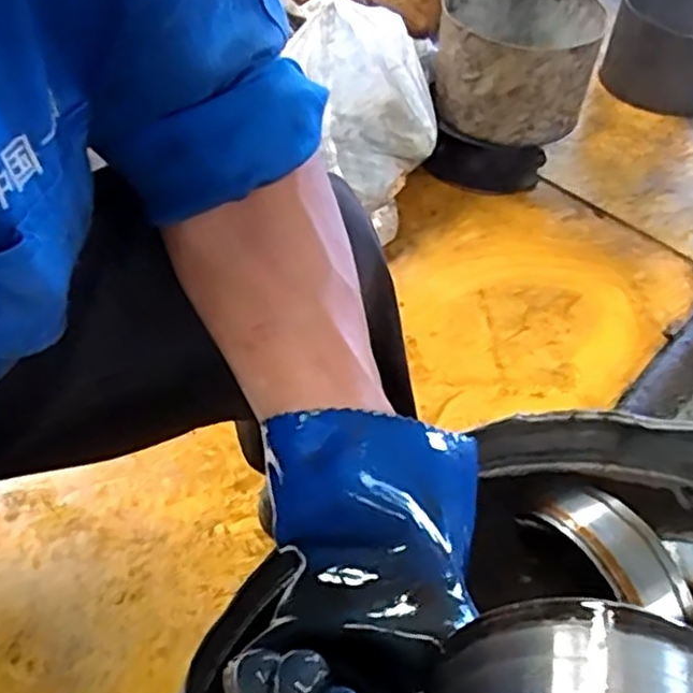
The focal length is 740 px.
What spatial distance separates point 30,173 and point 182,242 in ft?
0.349

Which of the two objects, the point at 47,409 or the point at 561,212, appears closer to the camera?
the point at 47,409

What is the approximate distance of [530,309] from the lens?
1.199 m

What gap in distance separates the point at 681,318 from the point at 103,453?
1.010 metres

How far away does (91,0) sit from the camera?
294 mm

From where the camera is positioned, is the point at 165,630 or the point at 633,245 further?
the point at 633,245

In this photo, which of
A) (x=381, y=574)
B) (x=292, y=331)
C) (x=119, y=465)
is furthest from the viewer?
(x=119, y=465)

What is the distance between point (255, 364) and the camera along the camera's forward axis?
1.264ft

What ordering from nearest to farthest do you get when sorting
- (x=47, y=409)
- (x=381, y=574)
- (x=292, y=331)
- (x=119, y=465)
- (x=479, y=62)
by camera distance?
(x=381, y=574), (x=292, y=331), (x=47, y=409), (x=119, y=465), (x=479, y=62)

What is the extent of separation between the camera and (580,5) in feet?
4.273

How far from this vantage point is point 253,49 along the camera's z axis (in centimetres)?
36.6

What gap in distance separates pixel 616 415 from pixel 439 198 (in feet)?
2.965

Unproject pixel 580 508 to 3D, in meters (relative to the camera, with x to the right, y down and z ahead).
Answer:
(0.163, 0.113, 0.504)

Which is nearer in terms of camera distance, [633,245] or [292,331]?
[292,331]

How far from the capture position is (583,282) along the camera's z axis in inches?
49.01

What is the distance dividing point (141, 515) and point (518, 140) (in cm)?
89.3

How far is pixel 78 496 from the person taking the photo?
0.902 m

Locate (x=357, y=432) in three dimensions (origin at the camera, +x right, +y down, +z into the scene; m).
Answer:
(0.006, 0.044, 0.375)

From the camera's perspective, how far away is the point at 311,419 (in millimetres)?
376

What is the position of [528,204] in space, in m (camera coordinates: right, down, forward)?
(0.347, -0.271, 1.397)

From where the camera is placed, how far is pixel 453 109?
4.274 feet

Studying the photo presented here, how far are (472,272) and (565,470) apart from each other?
0.760 m

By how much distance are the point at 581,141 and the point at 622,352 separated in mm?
564
